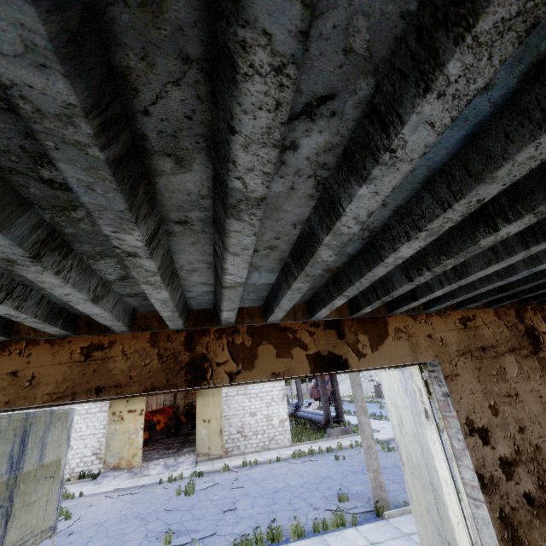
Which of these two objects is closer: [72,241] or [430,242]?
[72,241]

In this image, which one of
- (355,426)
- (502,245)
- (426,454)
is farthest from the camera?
(355,426)

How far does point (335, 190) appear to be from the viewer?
1239 mm

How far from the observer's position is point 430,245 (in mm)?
2029

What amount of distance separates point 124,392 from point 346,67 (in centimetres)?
307

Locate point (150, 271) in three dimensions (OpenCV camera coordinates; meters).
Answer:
(-0.71, -0.01, 1.58)

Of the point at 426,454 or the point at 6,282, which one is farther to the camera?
the point at 426,454

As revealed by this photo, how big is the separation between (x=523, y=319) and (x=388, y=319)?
2162mm

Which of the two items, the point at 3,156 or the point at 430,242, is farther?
the point at 430,242

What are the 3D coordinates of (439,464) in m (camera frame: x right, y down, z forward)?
(2.16, 2.48, 3.54)

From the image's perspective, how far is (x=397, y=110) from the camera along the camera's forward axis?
84 centimetres

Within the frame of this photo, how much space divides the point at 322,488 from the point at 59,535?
9.47m

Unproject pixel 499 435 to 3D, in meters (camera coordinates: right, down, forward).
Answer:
(2.66, 1.91, 3.20)

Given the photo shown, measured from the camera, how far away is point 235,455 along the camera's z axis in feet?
59.1

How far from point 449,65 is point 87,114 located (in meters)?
0.93

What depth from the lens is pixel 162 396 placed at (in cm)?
6575

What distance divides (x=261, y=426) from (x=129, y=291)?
20270 millimetres

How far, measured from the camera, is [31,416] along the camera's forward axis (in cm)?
398

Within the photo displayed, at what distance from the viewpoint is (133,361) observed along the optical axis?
2.79 m

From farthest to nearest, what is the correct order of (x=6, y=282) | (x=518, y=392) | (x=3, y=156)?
(x=518, y=392) → (x=6, y=282) → (x=3, y=156)

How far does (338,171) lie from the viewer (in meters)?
1.18

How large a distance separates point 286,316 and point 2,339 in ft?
9.12

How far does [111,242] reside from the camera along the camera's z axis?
1254 millimetres
